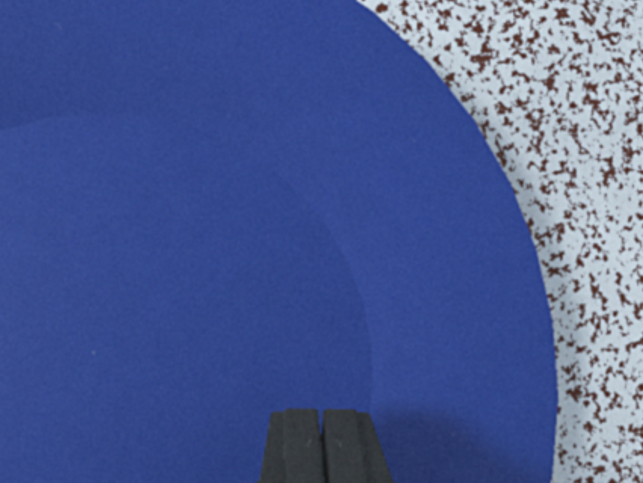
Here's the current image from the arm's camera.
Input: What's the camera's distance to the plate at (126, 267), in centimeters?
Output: 13.6cm
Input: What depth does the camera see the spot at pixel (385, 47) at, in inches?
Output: 6.1in
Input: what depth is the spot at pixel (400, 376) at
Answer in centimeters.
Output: 15.2cm
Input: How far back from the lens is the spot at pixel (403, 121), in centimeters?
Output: 15.6cm
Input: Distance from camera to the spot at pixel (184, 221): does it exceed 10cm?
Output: yes
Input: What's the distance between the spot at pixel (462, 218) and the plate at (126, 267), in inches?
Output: 3.7in
